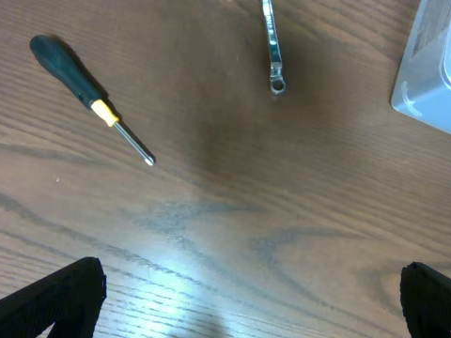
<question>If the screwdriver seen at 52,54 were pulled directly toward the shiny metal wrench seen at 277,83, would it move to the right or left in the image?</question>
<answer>Right</answer>
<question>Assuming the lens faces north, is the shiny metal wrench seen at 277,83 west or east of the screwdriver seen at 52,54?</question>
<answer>East</answer>
